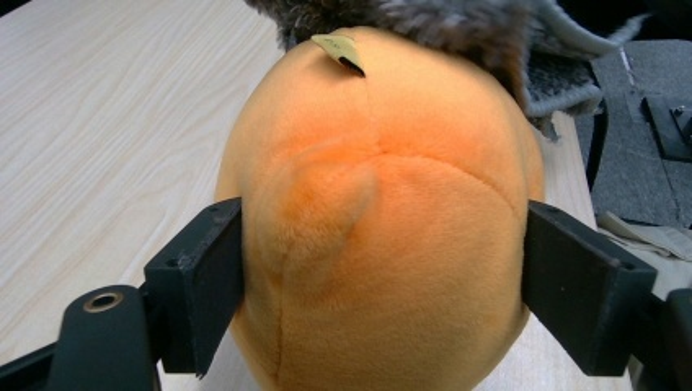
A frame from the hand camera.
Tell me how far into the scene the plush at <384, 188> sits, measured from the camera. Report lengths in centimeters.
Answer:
6.6 cm.
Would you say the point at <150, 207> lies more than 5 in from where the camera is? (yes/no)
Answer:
Yes.
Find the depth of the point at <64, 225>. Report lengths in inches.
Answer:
8.0 in.
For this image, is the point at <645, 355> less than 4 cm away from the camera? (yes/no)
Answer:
No.
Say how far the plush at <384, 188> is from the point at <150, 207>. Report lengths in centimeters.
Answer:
18.7 cm.
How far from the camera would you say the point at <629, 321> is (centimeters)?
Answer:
6.4 cm.
